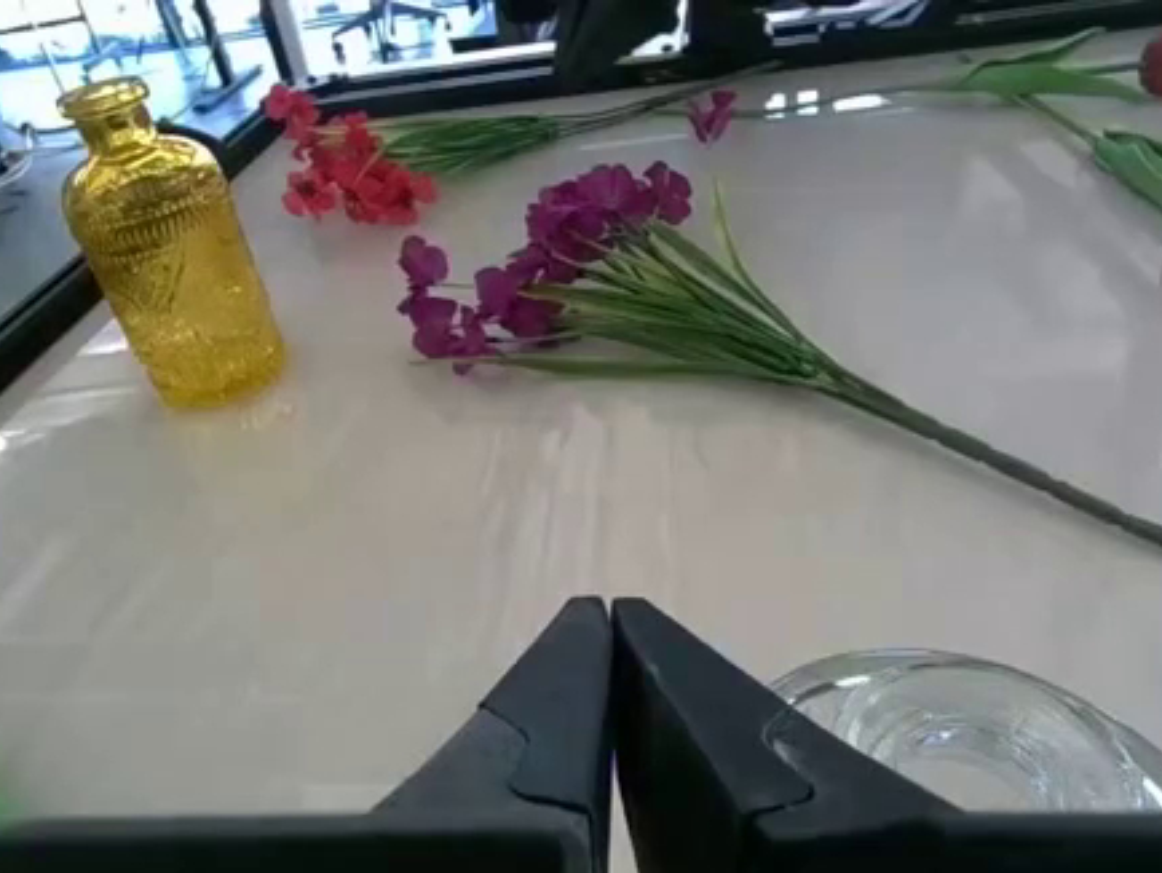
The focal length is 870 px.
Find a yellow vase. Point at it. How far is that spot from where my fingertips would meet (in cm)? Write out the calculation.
Where the fingertips would meet: pixel (605, 641), depth ≈ 11.0 cm
Yellow vase: pixel (151, 215), depth ≈ 33.6 cm
Ahead = object depth - fingertip depth = 33.6 - 11.0 = 22.6 cm
Right of the fingertips ≈ -15.6 cm
Down from the fingertips ≈ -12.6 cm
Total distance = sqrt(ahead^2 + right^2 + down^2) = sqrt(22.6^2 + (-15.6)^2 + (-12.6)^2) = 30.2 cm
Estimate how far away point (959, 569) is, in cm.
25.1
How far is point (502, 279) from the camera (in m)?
0.362
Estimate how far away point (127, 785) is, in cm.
23.7
